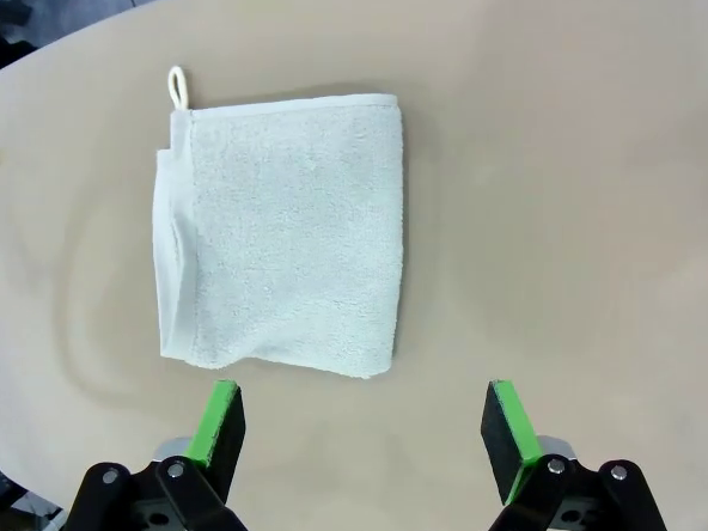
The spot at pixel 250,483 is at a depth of 37.2 cm.
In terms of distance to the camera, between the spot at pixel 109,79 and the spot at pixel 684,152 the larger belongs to the spot at pixel 109,79.
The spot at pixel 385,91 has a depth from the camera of 26.8 cm.
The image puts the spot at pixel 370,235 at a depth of 28.9 cm.
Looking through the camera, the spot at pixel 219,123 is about 29.2 cm away.
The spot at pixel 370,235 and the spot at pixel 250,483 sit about 26.7 cm from each other.
